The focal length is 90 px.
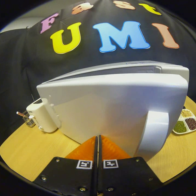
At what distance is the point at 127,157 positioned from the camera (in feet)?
0.241

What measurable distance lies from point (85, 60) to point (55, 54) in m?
0.275

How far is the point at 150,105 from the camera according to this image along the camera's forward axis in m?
0.080

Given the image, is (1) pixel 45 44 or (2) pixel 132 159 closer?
(2) pixel 132 159

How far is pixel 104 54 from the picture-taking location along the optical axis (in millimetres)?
533

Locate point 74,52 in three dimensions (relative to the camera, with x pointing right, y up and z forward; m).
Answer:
(-0.176, 0.384, 0.566)

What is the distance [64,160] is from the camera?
62 millimetres

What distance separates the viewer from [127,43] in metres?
0.460

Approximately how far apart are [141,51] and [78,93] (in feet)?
1.883

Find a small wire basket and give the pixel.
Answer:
(27, 119)

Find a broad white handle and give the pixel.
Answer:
[155, 130]

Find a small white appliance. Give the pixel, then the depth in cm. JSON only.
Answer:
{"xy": [42, 117], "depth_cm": 31.4}

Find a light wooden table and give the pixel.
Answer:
(31, 152)

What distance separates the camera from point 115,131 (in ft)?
0.401

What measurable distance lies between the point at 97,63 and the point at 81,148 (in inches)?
23.26

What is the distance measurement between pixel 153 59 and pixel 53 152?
0.781 m

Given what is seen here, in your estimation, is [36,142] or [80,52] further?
[80,52]

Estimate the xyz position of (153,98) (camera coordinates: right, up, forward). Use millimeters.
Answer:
(55, 0, 76)

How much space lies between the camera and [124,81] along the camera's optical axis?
0.282 ft

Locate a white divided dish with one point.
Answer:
[186,122]

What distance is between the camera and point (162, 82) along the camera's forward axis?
0.218 ft

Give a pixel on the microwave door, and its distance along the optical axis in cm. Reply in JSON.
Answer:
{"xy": [113, 109], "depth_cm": 10.7}

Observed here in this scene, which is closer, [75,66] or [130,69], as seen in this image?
[130,69]
